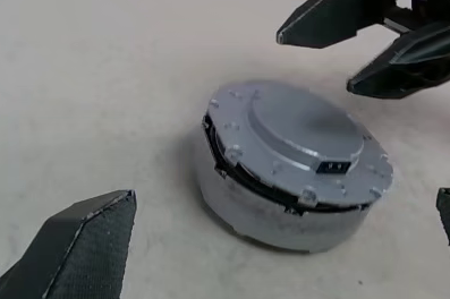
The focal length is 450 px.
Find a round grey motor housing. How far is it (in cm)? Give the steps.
Position in the image: (294, 173)
Opposite edges: (201, 126), (369, 210)
Size in pixels = √((369 - 201)² + (210 - 126)²) = 188 px
Actual size ≈ 8.4 cm
Distance = focal length × actual size / size in pixels = 450 × 8.4 / 188 = 20.1 cm
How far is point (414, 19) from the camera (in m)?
0.23
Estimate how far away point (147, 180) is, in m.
0.22
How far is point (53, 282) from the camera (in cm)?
6.4
